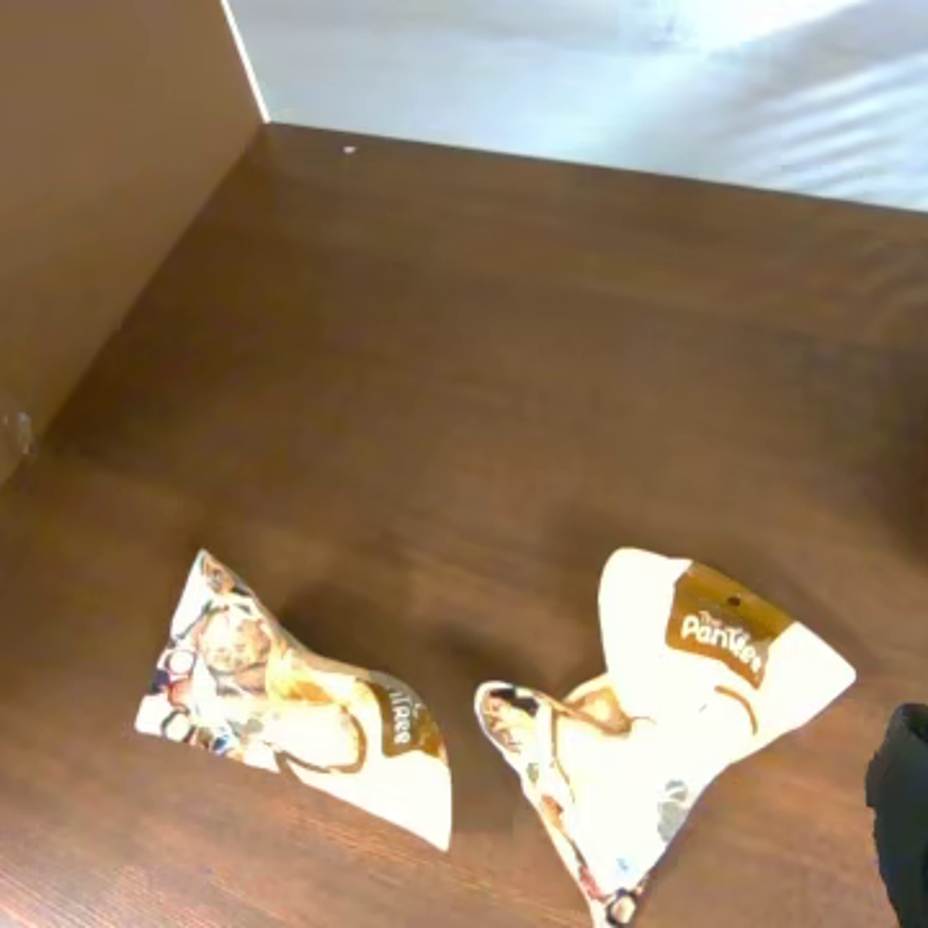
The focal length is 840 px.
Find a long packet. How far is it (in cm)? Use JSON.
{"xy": [292, 712], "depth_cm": 48.6}
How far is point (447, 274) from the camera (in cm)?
71.9
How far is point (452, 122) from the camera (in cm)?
78.5
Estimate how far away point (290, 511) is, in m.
0.615
